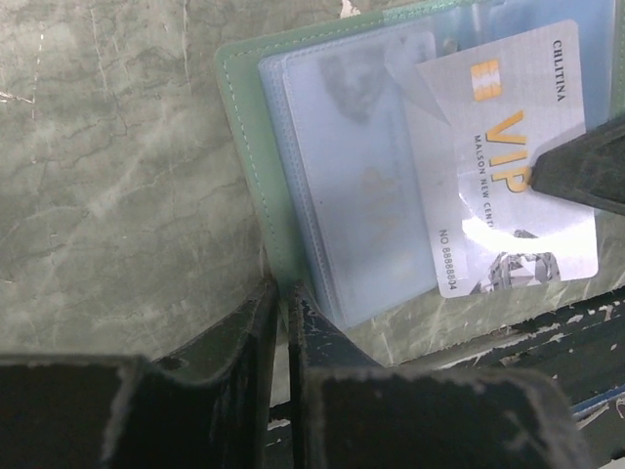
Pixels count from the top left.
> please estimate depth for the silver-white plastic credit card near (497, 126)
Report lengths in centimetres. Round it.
14 cm
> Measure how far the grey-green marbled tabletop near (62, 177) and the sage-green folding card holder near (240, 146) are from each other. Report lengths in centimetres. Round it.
5 cm
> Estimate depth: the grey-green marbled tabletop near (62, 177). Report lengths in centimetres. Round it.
12 cm
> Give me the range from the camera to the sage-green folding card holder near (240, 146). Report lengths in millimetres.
134 mm
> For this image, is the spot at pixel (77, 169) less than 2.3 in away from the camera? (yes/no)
no
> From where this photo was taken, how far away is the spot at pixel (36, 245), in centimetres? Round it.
12 cm
